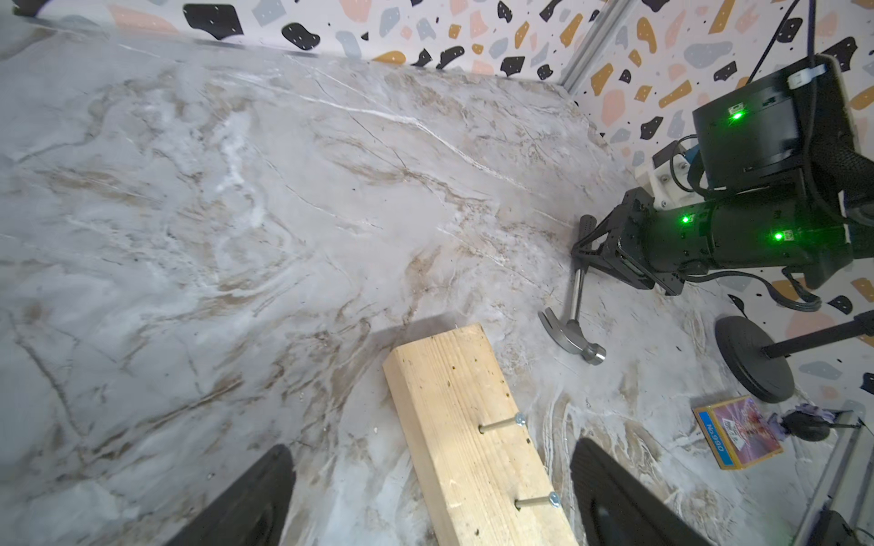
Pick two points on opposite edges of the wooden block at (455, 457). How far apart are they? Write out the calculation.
Physical size ≈ 8.5 cm
Opposite edges: (416, 473), (526, 430)
Size in the image = sqrt((526 - 416)^2 + (473 - 430)^2) = 118 px
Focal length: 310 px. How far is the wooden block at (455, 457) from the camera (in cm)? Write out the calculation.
Depth = focal length * physical size / size in the image = 310 * 8.5 / 118 = 22.3 cm
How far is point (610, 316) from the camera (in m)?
0.376
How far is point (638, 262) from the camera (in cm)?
30.0
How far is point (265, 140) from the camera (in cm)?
32.0
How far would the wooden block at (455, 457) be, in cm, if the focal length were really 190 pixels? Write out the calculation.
Depth = focal length * physical size / size in the image = 190 * 8.5 / 118 = 13.7 cm
